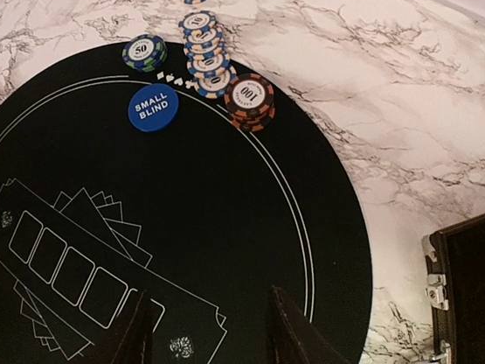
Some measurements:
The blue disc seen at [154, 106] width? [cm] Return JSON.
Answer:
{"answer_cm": 4.8}
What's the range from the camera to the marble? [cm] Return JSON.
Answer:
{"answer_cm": 24.3}
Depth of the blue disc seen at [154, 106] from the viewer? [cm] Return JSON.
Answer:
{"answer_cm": 26.8}
